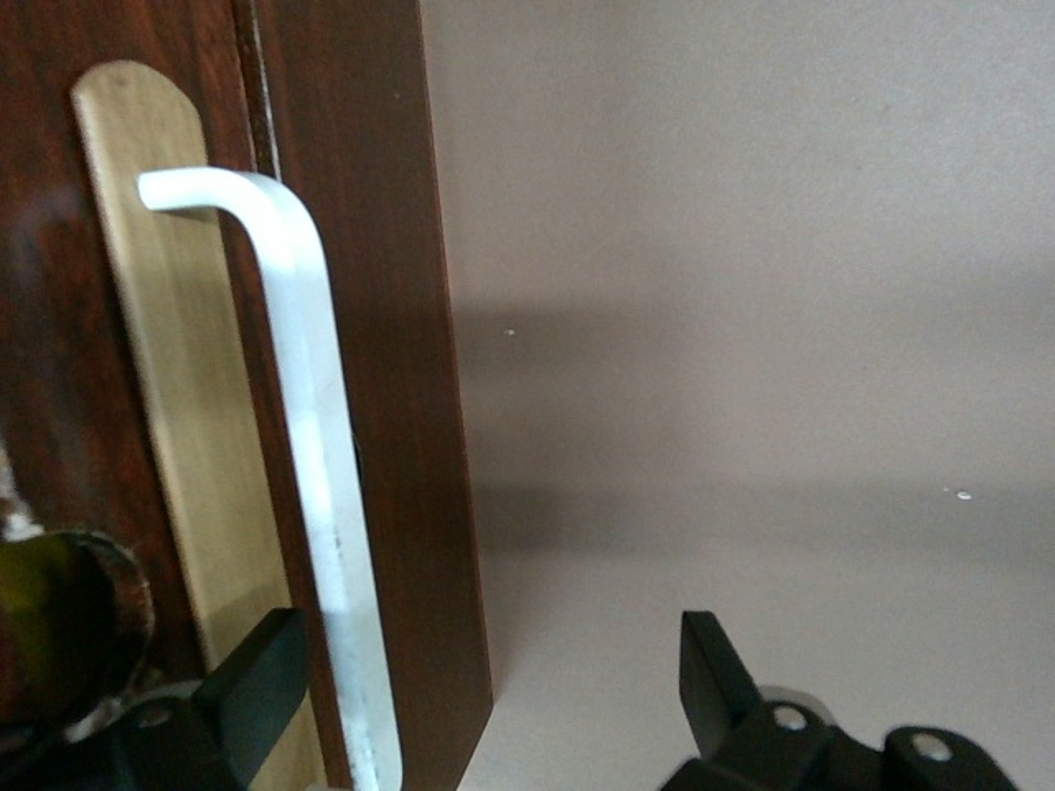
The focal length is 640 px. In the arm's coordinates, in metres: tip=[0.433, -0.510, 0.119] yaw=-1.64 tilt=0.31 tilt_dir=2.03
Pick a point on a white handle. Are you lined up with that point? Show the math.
White handle: pixel (276, 221)
Where the gripper would land: (587, 472)
Error right in the picture ≈ -0.030 m
Error up in the picture ≈ 0.105 m
Picture right, in the arm's axes = (cos(yaw), sin(yaw)) = (cos(-1.64), sin(-1.64)) = (-0.069, -0.998)
Picture up, in the arm's axes = (-sin(yaw), cos(yaw)) = (0.998, -0.069)
Move = error right × picture right + error up × picture up = -0.030 × (-0.069, -0.998) + 0.105 × (0.998, -0.069) = (0.107, 0.023) m
Goal = tip + move = (0.433, -0.510) + (0.107, 0.023) = (0.540, -0.487) m
Distance to move = √(0.107² + 0.023²) = 0.109 m
Lined up (within 0.02 m)? 0.109 ≥ 0.02, so no
